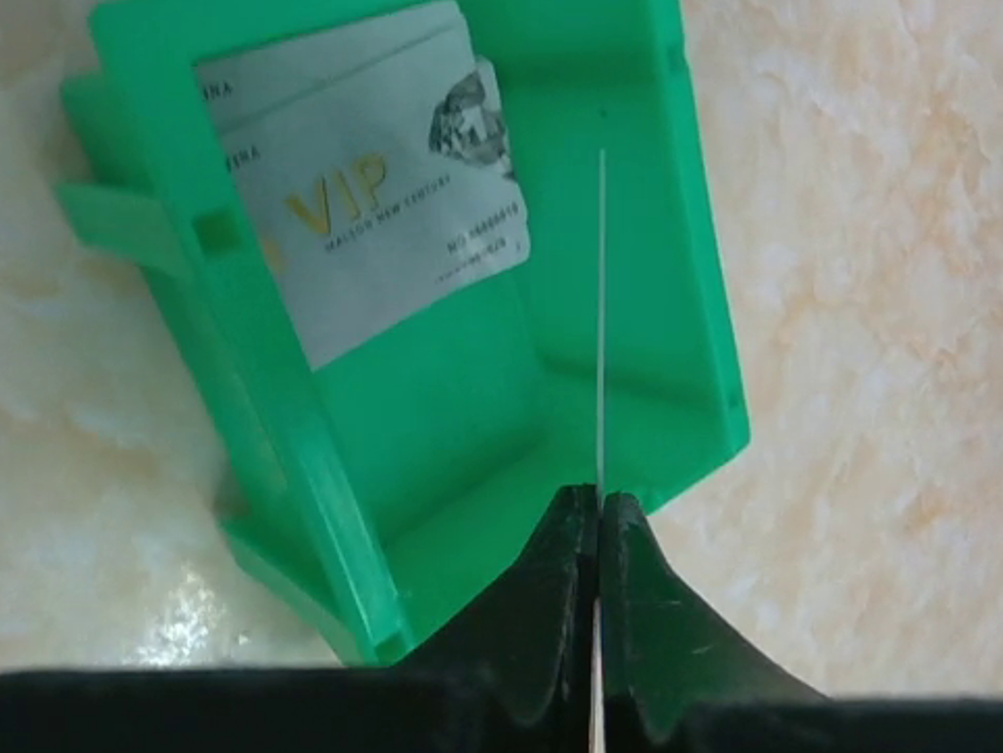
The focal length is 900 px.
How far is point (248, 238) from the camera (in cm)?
14.6
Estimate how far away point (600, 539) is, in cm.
11.8
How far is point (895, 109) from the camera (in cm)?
41.6
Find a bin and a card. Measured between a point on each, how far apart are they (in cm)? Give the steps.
Bin: pixel (700, 275), depth ≈ 22.1 cm
Card: pixel (604, 317), depth ≈ 25.0 cm
Gap across the image ≈ 2.4 cm
Depth gap = 25.0 - 22.1 = 2.9 cm
Total distance = sqrt(gap across the image^2 + depth gap^2) = sqrt(2.4^2 + 2.9^2) = 3.8 cm
